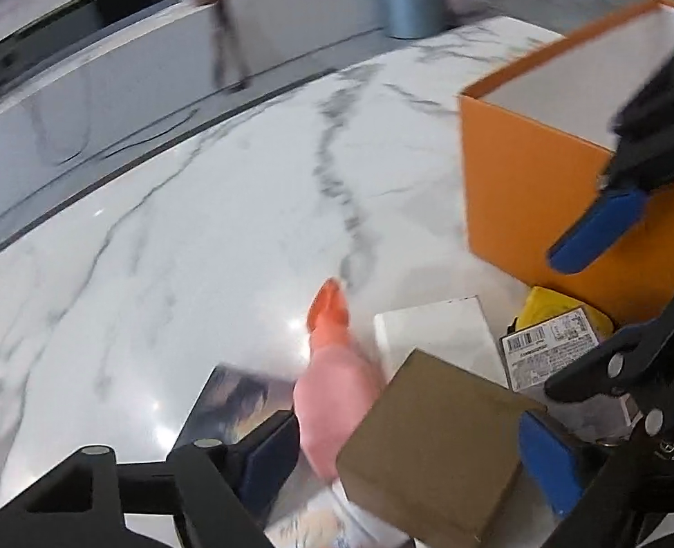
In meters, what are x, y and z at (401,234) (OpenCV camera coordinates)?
(0.045, -0.028, 0.362)

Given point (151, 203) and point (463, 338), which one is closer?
point (463, 338)

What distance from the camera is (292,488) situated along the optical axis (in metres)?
0.247

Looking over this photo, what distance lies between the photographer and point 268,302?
34.2 cm

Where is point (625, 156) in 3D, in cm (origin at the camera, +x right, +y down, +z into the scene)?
(10.4, -4.5, 16.6)

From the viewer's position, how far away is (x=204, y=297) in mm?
360

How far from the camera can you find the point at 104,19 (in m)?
1.539

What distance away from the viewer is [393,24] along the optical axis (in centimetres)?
166.1

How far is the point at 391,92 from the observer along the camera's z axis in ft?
1.710

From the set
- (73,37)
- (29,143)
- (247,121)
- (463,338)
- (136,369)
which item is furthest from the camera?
(73,37)

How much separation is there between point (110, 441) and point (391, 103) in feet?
1.305

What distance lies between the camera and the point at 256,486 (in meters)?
0.108

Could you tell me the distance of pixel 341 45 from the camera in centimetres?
172.9

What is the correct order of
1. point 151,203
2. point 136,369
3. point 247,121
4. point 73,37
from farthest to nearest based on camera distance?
point 73,37 > point 247,121 > point 151,203 > point 136,369

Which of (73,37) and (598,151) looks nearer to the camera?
(598,151)

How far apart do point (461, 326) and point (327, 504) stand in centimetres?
11.3

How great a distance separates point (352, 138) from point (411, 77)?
0.133 metres

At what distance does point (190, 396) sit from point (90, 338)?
11.4 centimetres

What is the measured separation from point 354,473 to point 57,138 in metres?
1.622

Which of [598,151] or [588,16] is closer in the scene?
[598,151]

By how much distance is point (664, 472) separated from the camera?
0.256 ft

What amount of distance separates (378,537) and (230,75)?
1.671 metres

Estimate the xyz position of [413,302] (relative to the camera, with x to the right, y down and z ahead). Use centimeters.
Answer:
(4.7, 1.7, 31.7)
